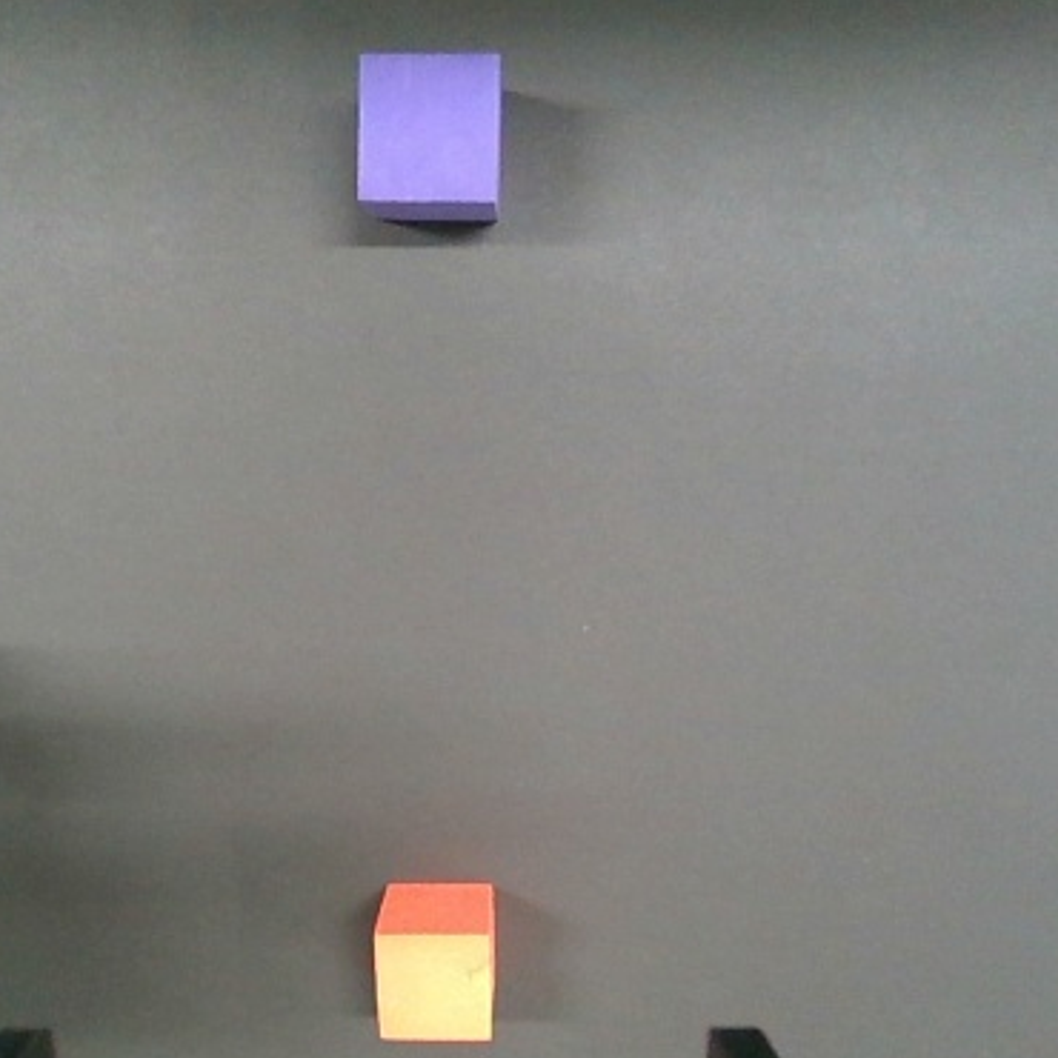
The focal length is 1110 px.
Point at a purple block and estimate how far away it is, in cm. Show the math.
Pixel: (430, 115)
Edge pixels: (358, 138), (498, 138)
Size in the image = 498 - 358 = 140 px
Actual size ≈ 6.1 cm
Depth = focal length × actual size / size in the image = 1110 × 6.1 / 140 = 48.4 cm
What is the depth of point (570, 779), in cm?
60.1
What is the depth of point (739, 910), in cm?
61.3
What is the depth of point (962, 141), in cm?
51.0
